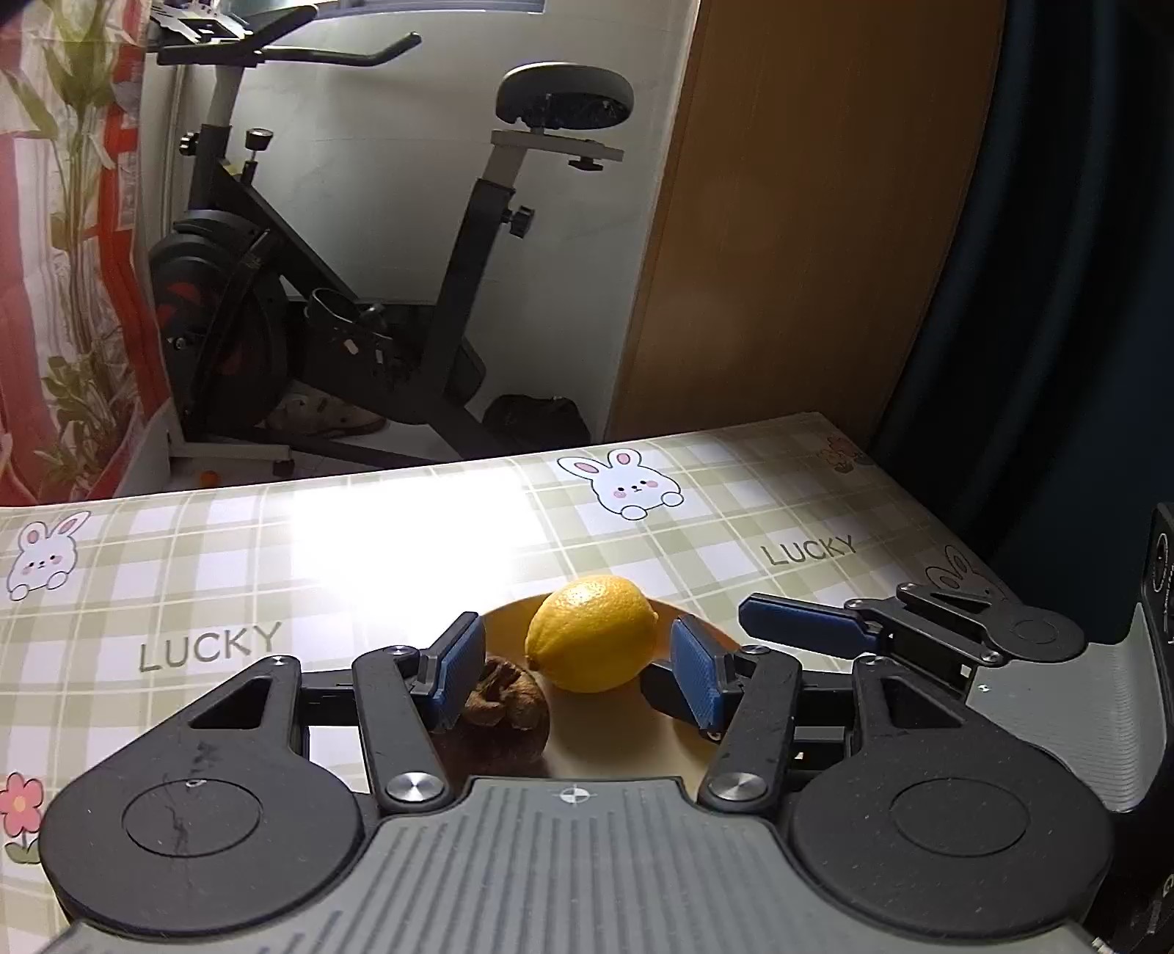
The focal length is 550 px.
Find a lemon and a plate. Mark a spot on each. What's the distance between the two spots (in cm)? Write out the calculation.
Lemon: pixel (591, 633), depth ≈ 24.3 cm
Plate: pixel (624, 742), depth ≈ 24.9 cm
Gap across the image ≈ 6.0 cm
Depth gap = 24.9 - 24.3 = 0.6 cm
Straight-line distance = √(gap across the image² + depth gap²) = √(6.0² + 0.6²) = 6.0 cm
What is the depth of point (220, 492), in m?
0.346
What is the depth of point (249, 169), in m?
0.733
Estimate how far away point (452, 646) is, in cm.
12.2
